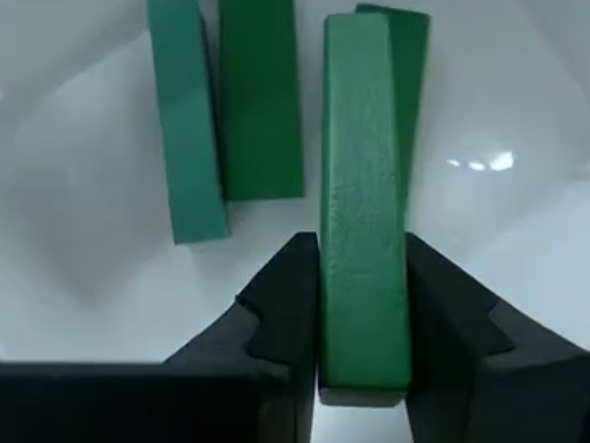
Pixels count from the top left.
the green bar block at (365, 341) z-depth: 79 mm
length (the green bar block at (365, 341)): 69 mm
the green bar block at (365, 341) width (real): 13 mm
